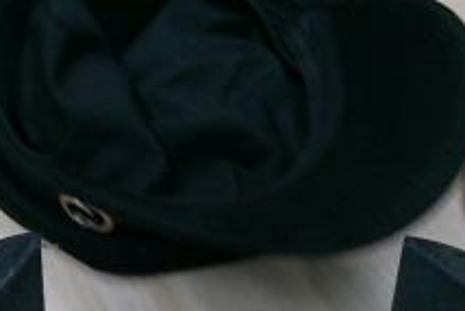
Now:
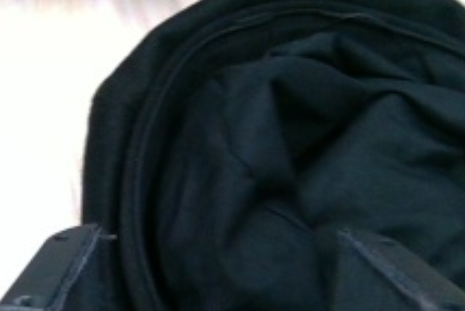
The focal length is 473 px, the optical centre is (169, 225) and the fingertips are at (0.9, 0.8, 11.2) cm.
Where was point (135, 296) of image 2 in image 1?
[3, 148]
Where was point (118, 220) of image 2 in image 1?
out of view
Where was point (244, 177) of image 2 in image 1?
[57, 28]
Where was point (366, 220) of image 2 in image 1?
[176, 66]
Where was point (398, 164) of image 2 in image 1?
[198, 29]
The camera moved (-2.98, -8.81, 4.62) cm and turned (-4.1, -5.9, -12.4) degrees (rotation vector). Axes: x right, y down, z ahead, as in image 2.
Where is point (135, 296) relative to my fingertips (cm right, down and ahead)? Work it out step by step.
In image 1: (3, 148)
Lens distortion: small
Corrected for the turn = (3, 148) rotated by (4.1, 5.9, 12.4) degrees = (77, 87)
Shift in y = 87 - 296 = -209 px
Pixels from centre = 87 - 225 = -138 px
Depth = (focal length * move down - pixels from centre * move ahead) / shift = (473 * (-8.81) - (-138) * 4.62) / (-209) = (-4167.13 - (-637.56)) / (-209) = -3529.57 / (-209) = 16.9 cm
Right of the camera = (x - centre x) * depth / focal length = (135 - 169) * 16.9 / 473 = -1.2 cm
Down from the camera = (y - centre y) * depth / focal length = (296 - 225) * 16.9 / 473 = 2.5 cm
Offset = (right, down, depth) - fingertips = (-1.2, 2.5, 16.9) - (0.9, 0.8, 11.2) = (-2.1, 1.7, 5.7) cm
Is that point where the fingertips would close? no
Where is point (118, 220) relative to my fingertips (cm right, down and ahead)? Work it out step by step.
In image 1: out of view, so can't triangulate
Depth by eye: about 18.2 cm
Right of the camera = (x - centre x) * depth / focal length = (118 - 169) * 18.2 / 473 = -2.0 cm
Down from the camera = (y - centre y) * depth / focal length = (220 - 225) * 18.2 / 473 = -0.2 cm
Offset = (right, down, depth) - fingertips = (-2.0, -0.2, 18.2) - (0.9, 0.8, 11.2) = (-2.9, -1.0, 7.0) cm
Is that point where the fingertips would close? no
